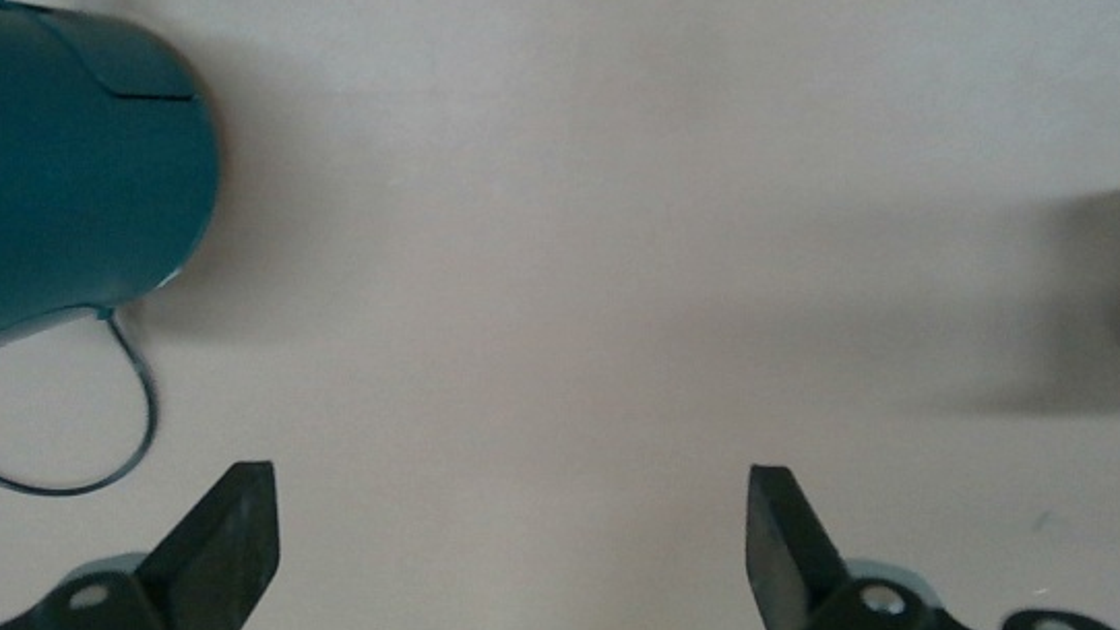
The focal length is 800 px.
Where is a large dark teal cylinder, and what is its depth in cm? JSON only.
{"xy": [56, 143], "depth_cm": 44.9}
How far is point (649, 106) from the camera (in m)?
0.60
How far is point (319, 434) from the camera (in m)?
0.65
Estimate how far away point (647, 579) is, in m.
0.65
